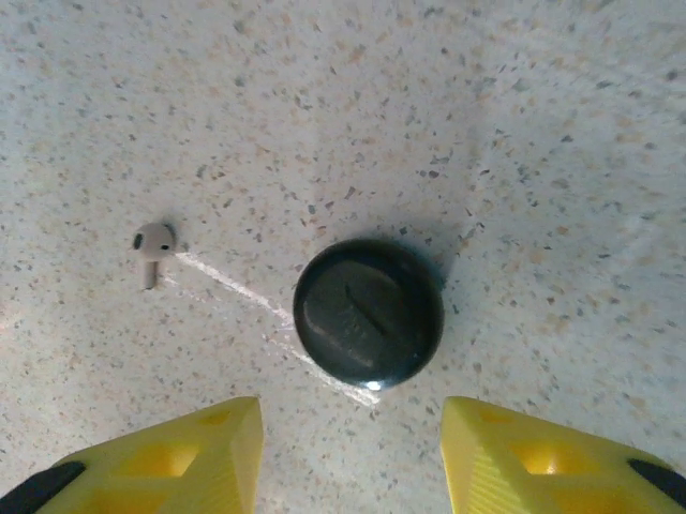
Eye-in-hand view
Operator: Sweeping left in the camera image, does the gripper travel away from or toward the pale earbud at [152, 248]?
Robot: Toward
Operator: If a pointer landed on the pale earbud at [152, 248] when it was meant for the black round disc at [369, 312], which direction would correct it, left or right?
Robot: Right
